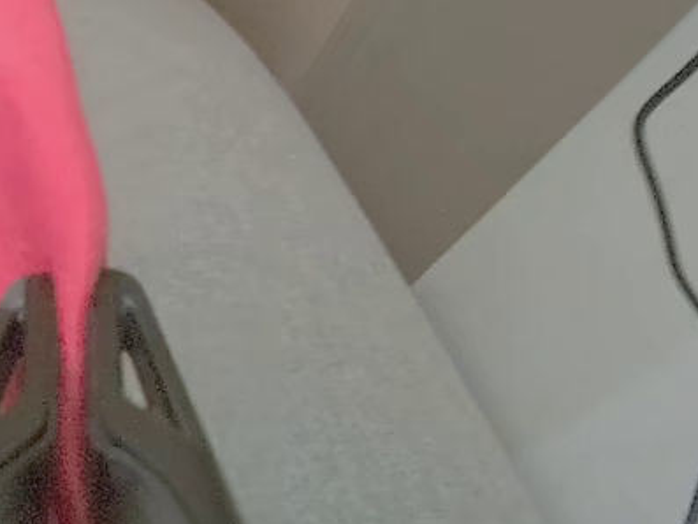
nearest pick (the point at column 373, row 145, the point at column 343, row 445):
point at column 343, row 445
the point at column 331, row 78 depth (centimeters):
44.7
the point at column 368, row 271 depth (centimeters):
33.4
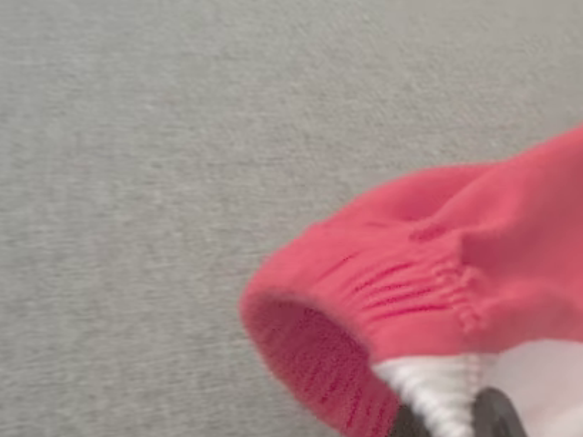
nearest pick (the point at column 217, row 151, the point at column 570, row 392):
point at column 570, row 392
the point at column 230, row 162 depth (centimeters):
22.9
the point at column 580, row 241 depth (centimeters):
13.4
